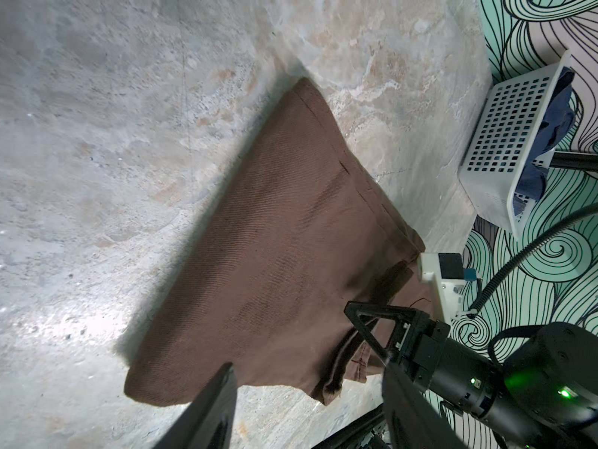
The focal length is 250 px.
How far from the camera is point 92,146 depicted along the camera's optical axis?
5.51 inches

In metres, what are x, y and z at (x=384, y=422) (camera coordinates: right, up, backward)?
(0.207, -0.444, -0.584)

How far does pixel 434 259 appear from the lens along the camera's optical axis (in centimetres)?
29.3

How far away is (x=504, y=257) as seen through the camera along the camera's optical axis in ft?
2.292

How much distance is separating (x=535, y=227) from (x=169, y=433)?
3.009 ft

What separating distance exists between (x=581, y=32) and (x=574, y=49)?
3.7cm

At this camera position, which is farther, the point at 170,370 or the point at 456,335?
the point at 456,335

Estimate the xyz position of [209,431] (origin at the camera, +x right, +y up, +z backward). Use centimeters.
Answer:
(-2.4, -5.2, -6.8)

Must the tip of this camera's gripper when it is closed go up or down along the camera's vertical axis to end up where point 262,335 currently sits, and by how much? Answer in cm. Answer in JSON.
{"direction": "down", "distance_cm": 4.1}

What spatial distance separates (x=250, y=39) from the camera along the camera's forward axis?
179 millimetres

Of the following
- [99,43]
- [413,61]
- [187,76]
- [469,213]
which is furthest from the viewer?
[469,213]

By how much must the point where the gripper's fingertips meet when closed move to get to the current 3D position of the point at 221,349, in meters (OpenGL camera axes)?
(-0.064, -0.040, -0.108)

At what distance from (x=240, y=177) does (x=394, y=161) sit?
236mm

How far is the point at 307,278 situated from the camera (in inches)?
10.17

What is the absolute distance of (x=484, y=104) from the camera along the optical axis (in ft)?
1.665

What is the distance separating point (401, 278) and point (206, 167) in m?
0.308

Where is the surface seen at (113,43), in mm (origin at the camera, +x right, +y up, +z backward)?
(-95, 87, -135)

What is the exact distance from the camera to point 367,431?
0.530 meters

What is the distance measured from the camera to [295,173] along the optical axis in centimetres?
20.5

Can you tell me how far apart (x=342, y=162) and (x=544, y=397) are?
0.240 metres

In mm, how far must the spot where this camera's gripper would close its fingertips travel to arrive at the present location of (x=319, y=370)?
265

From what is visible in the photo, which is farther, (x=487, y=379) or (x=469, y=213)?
(x=469, y=213)

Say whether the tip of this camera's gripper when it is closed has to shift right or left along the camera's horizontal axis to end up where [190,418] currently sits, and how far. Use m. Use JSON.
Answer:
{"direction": "left", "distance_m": 0.032}

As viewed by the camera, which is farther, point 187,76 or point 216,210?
point 216,210

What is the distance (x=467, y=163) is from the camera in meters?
0.493

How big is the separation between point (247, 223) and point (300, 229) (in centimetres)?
6.4

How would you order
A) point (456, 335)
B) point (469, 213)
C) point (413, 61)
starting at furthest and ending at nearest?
point (456, 335)
point (469, 213)
point (413, 61)
